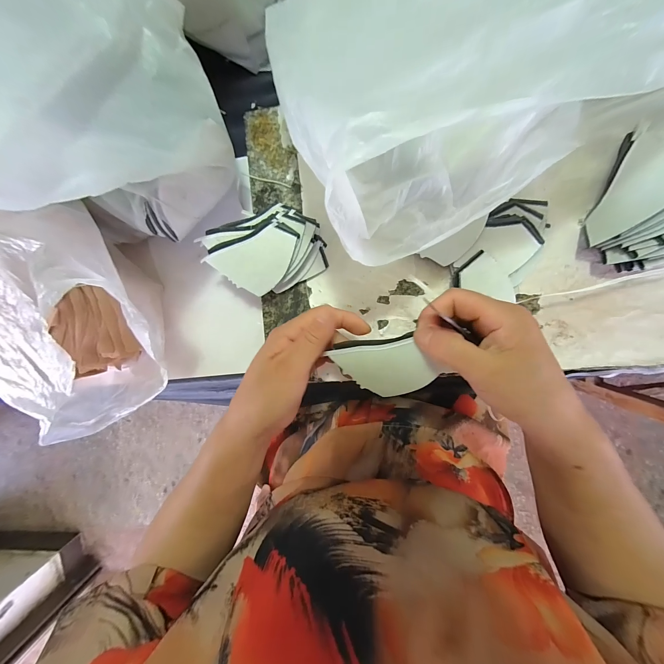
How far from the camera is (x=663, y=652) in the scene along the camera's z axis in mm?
183

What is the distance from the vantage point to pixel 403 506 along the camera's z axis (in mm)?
263

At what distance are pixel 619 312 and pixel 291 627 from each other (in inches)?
15.37

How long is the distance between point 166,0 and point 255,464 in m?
0.38

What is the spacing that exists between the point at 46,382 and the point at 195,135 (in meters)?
0.27

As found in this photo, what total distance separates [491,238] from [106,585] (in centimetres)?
45.6

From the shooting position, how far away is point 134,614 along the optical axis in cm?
20.9

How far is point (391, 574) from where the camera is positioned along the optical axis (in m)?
0.21

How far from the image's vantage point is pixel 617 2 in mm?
134

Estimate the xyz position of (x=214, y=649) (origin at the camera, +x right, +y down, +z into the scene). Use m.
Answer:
(-0.072, 0.195, 0.172)

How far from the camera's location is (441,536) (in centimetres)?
24.1

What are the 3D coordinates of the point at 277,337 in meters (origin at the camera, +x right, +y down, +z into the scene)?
(-0.045, 0.005, 0.234)

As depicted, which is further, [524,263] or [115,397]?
[115,397]

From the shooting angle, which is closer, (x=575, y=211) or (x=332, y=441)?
(x=575, y=211)

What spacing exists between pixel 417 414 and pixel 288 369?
0.852 feet

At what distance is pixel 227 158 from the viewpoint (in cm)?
26.5

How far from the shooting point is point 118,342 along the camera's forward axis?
11.82 inches

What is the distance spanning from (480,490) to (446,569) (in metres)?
0.16

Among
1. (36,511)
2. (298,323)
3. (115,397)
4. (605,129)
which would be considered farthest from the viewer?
(36,511)

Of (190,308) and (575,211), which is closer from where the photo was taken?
(575,211)

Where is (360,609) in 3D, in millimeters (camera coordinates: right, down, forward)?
(19, 184, 186)

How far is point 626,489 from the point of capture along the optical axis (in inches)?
8.02

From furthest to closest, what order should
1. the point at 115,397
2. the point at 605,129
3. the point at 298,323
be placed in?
the point at 115,397
the point at 605,129
the point at 298,323
